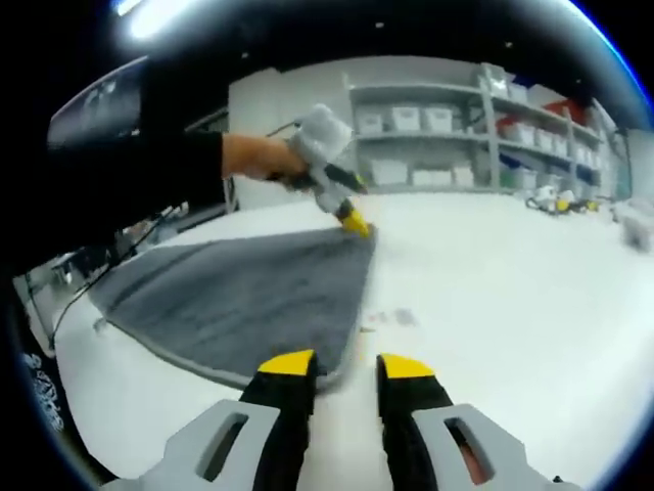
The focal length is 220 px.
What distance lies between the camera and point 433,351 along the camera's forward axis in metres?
0.122

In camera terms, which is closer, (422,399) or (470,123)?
(422,399)

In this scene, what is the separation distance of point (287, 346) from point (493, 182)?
2.481 meters

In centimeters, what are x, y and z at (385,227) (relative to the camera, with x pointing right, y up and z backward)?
(8.9, 5.5, -42.2)

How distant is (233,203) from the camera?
8.691ft

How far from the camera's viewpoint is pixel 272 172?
0.910 feet

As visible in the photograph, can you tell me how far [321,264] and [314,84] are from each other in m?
3.060

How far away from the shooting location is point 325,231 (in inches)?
16.20

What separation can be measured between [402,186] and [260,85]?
93.30 inches

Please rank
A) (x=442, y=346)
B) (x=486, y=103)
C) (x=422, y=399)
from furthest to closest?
(x=486, y=103) > (x=442, y=346) > (x=422, y=399)

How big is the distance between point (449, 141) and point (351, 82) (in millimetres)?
1499

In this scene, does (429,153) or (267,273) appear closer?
(267,273)

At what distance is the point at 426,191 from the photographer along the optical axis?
2080 millimetres

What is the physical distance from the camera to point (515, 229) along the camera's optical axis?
1.111 ft

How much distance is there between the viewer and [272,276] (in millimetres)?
239

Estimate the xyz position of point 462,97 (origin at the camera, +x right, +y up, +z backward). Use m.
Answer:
(1.398, 1.817, -1.706)

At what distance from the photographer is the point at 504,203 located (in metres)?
0.647

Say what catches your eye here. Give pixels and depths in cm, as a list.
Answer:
- white table (511, 298): 15.3 cm
- dark grey towel (246, 291): 21.0 cm
